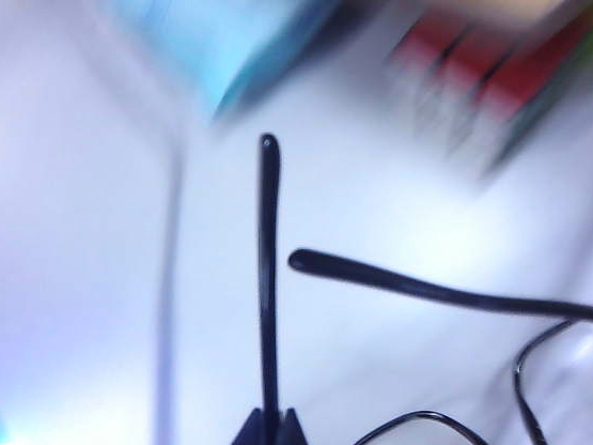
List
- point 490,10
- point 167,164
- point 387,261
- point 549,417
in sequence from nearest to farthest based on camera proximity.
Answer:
1. point 490,10
2. point 549,417
3. point 387,261
4. point 167,164

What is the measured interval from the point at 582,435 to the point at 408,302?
0.084 meters

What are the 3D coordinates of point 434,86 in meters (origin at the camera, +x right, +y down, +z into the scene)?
(0.061, -0.060, 0.214)

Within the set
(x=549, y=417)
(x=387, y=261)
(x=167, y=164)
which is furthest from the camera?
(x=167, y=164)

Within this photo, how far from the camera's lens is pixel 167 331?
0.795 ft

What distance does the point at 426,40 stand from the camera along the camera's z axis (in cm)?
19.4

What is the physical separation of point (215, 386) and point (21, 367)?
0.104 m

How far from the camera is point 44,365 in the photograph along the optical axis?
251mm

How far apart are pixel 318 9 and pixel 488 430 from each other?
0.683 ft

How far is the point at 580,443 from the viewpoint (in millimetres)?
183

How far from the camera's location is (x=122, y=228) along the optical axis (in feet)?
0.866

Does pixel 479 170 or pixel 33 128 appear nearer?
pixel 479 170

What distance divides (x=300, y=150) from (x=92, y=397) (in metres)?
0.159

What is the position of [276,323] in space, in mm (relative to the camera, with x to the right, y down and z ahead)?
(-10, 48, 231)

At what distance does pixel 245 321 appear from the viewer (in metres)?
0.235

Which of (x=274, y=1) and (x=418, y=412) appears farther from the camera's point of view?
(x=274, y=1)

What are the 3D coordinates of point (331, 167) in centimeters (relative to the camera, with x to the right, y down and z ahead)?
(1.8, -2.8, 24.7)

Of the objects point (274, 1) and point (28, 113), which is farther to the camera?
point (28, 113)

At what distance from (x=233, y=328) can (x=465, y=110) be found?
14.5cm

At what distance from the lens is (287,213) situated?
0.806ft

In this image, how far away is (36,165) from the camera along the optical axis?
0.288 m

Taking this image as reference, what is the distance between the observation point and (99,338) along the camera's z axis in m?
0.249

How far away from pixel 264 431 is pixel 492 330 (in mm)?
151
